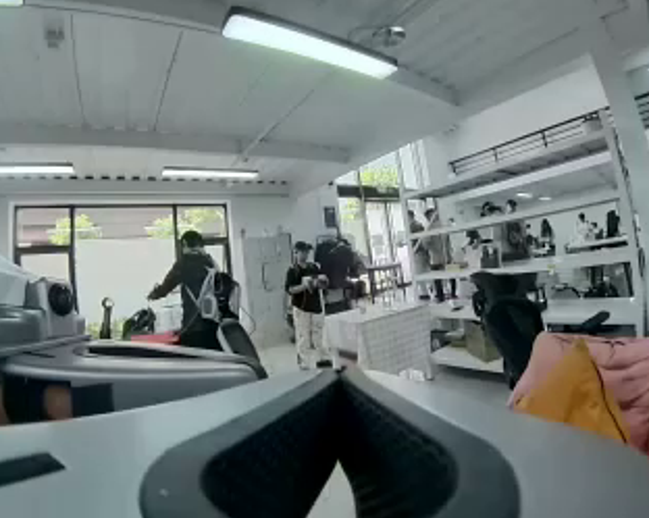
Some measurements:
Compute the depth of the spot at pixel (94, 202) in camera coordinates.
It's roughly 433 cm from the lens.
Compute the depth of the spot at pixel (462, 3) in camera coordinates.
It's roughly 163 cm from the lens.
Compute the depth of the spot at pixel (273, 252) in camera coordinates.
It's roughly 550 cm from the lens.
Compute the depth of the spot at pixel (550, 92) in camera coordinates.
It's roughly 537 cm from the lens.
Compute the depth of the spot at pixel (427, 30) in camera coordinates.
It's roughly 195 cm from the lens.
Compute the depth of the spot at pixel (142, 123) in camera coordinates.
It's roughly 282 cm from the lens.
